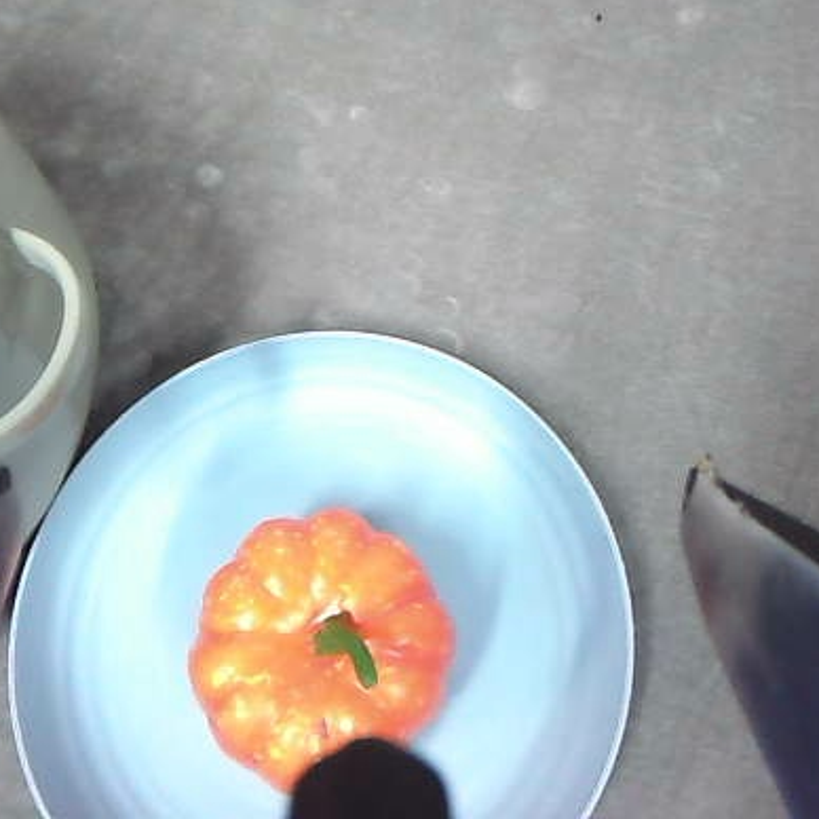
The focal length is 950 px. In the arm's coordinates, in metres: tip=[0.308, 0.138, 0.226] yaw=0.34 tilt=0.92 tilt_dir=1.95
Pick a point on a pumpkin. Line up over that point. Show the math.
Pumpkin: pixel (319, 632)
Spot straight below the gripper: (374, 684)
Gap right in the picture ≈ -0.016 m
Gap up in the picture ≈ 0.015 m
Picture right, in the arm's axes = (cos(yaw), sin(yaw)) = (cos(0.34), sin(0.34)) = (0.943, 0.333)
Picture up, in the arm's axes = (-sin(yaw), cos(yaw)) = (-0.333, 0.943)
Move = gap right × picture right + gap up × picture up = -0.016 × (0.943, 0.333) + 0.015 × (-0.333, 0.943) = (-0.020, 0.009) m
Goal = tip + move = (0.308, 0.138) + (-0.020, 0.009) = (0.288, 0.147) m
Length of the move = √((-0.020)² + 0.009²) = 0.022 m
Lined up before moving (within 0.02 m)? 0.022 ≥ 0.02, so no
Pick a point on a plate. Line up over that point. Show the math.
Plate: pixel (507, 482)
Spot straight below the gripper: (374, 684)
Gap right in the picture ≈ 0.048 m
Gap up in the picture ≈ 0.078 m
Picture right, in the arm's axes = (cos(yaw), sin(yaw)) = (cos(0.34), sin(0.34)) = (0.943, 0.333)
Picture up, in the arm's axes = (-sin(yaw), cos(yaw)) = (-0.333, 0.943)
Move = gap right × picture right + gap up × picture up = 0.048 × (0.943, 0.333) + 0.078 × (-0.333, 0.943) = (0.019, 0.090) m
Goal = tip + move = (0.308, 0.138) + (0.019, 0.090) = (0.327, 0.228) m
Length of the move = √(0.019² + 0.090²) = 0.092 m
Lined up before moving (within 0.02 m)? 0.092 ≥ 0.02, so no
